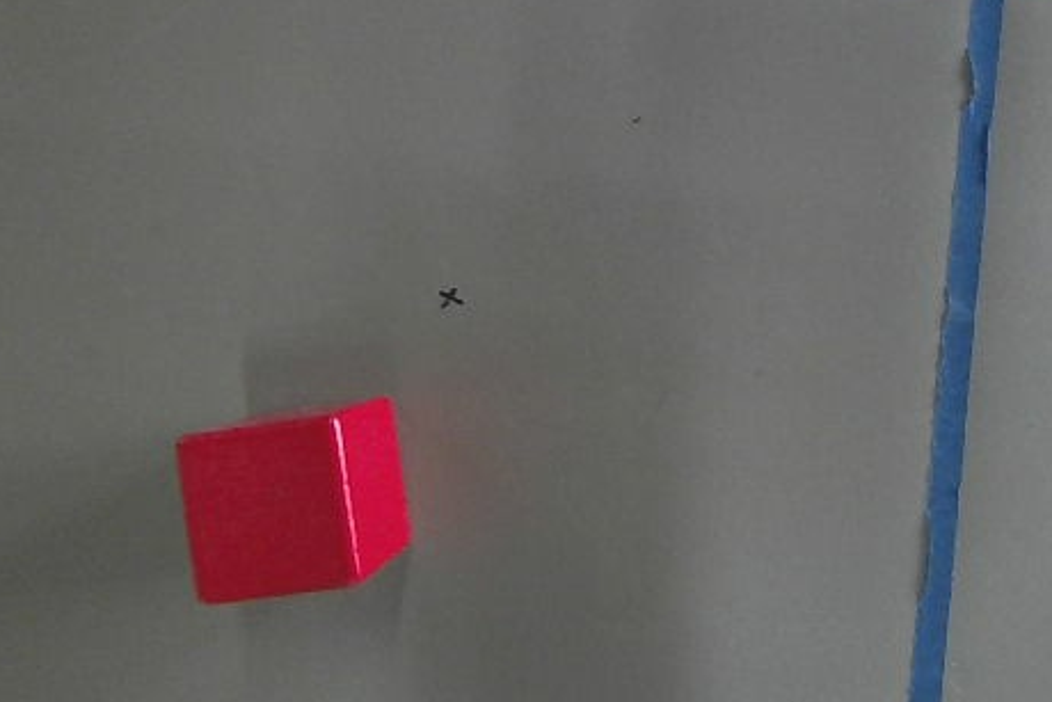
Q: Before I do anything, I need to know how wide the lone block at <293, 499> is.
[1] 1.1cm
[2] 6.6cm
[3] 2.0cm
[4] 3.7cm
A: [2]
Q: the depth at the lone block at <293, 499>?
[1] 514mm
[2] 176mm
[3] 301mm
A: [3]
